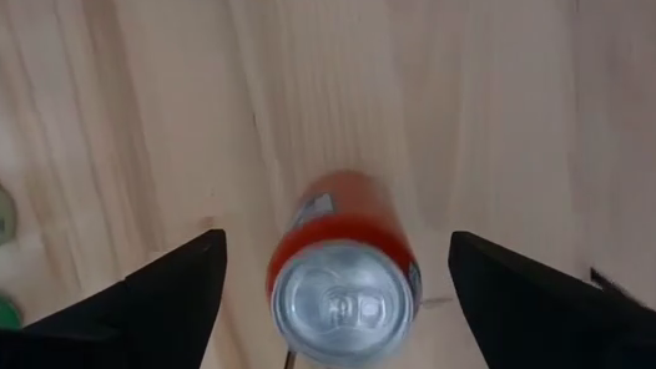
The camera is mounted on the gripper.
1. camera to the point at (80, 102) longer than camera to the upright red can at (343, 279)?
yes
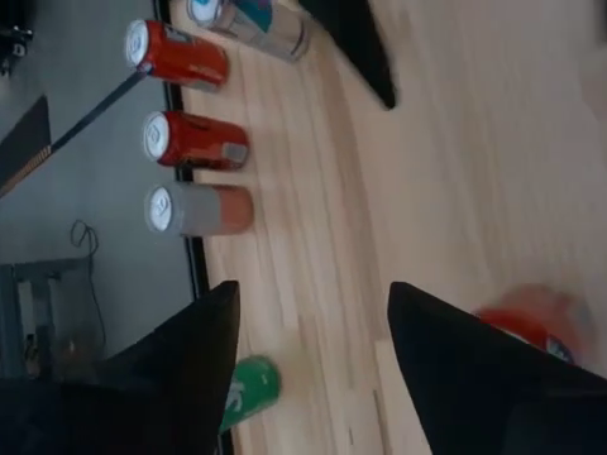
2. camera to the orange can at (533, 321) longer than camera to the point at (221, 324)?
yes
